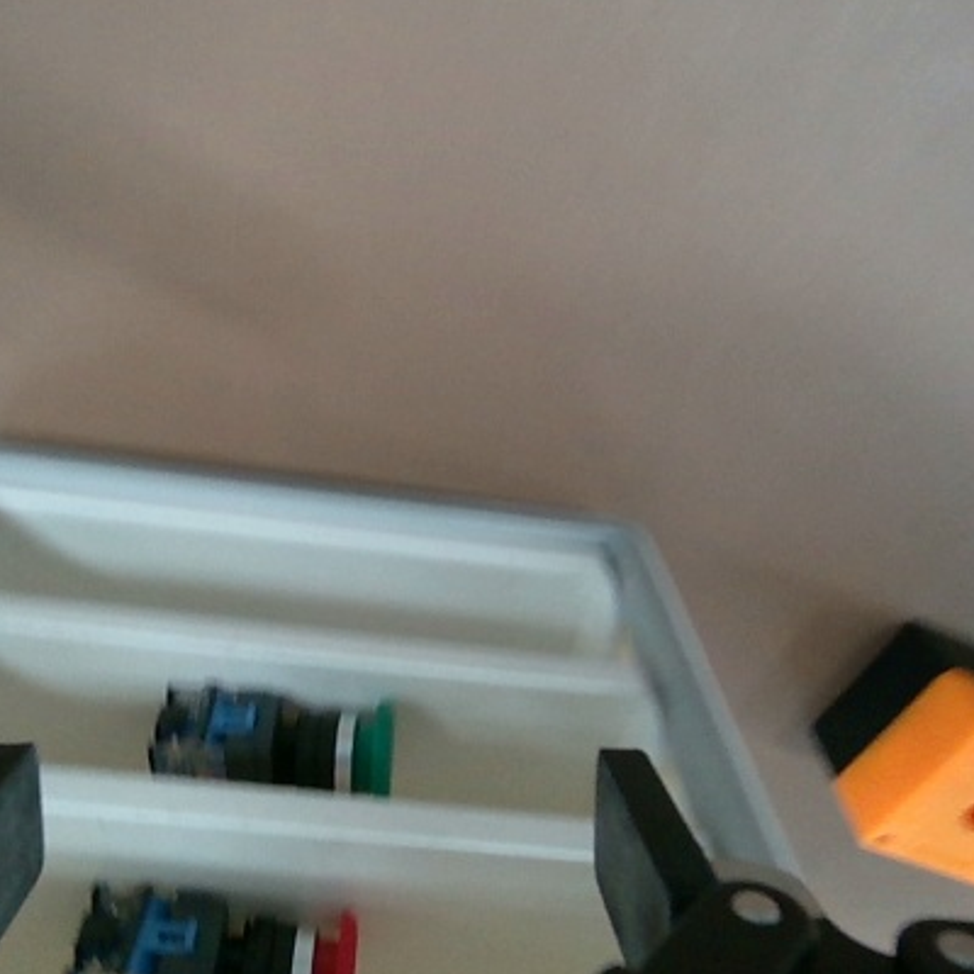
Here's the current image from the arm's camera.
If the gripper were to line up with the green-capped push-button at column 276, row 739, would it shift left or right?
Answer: Hmm, left.
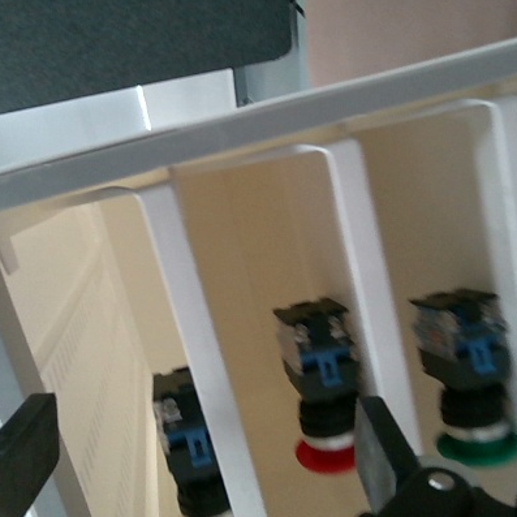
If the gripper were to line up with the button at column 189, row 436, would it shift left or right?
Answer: Hmm, left.
